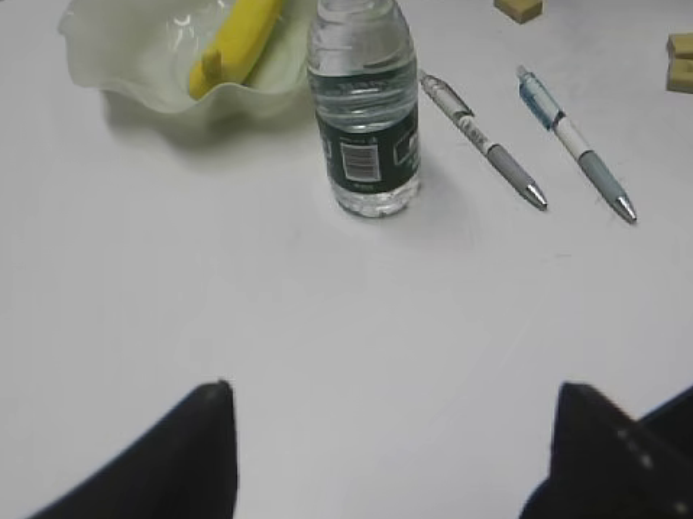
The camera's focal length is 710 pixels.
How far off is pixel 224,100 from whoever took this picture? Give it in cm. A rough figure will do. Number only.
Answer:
46
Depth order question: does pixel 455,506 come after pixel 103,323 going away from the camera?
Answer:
no
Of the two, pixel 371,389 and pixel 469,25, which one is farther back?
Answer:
pixel 469,25
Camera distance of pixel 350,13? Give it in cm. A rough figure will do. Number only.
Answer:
33
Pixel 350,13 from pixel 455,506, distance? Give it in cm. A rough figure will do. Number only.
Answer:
24
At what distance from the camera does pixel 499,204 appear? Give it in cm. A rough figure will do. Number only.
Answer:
44
